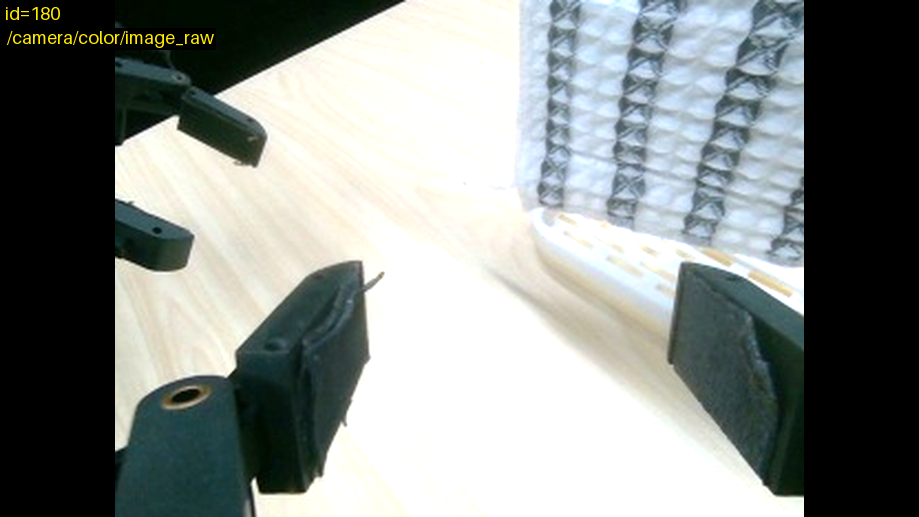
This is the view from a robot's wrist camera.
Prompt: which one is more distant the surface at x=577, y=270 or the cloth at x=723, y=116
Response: The surface at x=577, y=270.

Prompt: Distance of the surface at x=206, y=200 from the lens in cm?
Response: 38.6 cm.

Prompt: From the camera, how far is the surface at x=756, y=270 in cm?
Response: 24.5 cm.

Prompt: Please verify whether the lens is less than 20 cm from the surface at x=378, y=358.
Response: No.

